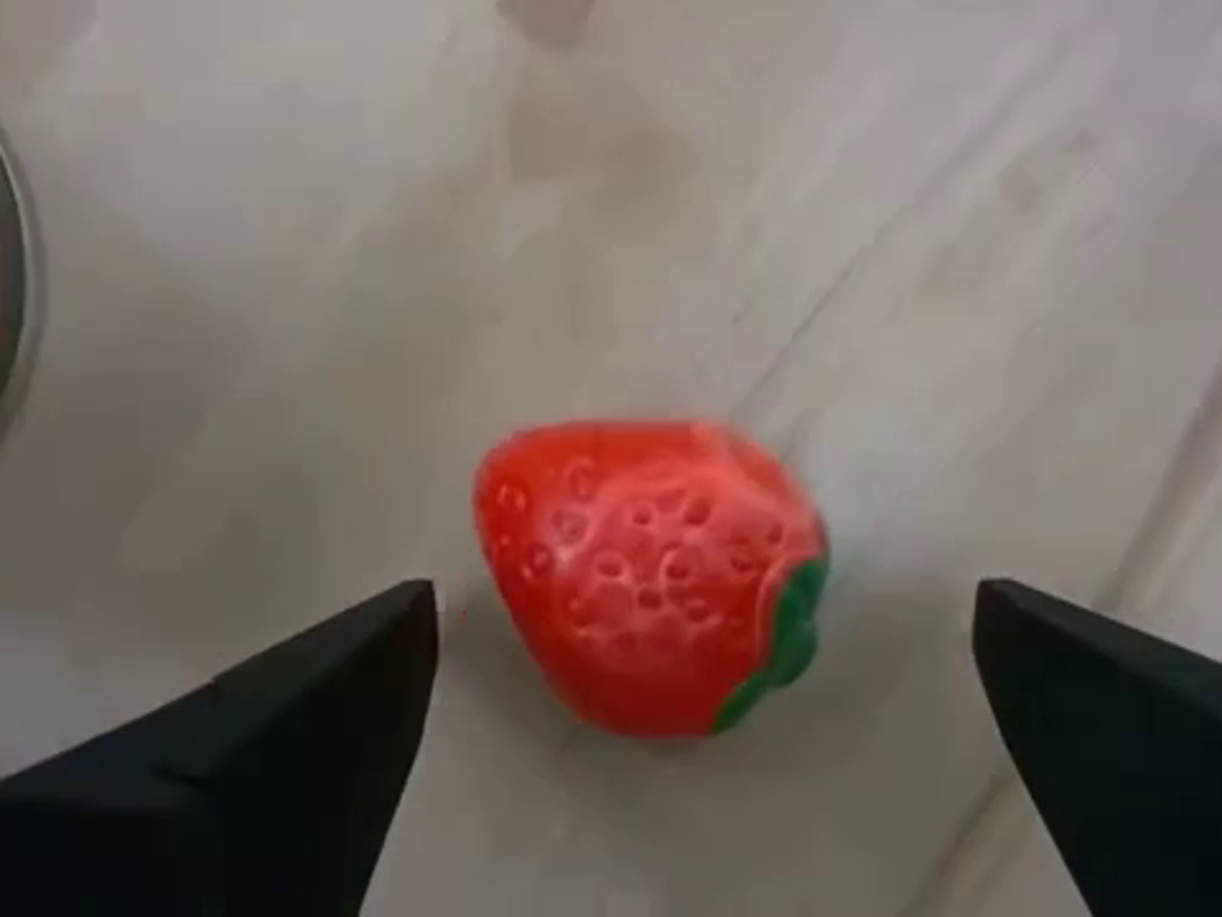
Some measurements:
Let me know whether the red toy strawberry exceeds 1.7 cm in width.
Yes.
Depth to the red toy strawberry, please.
9.3 cm.
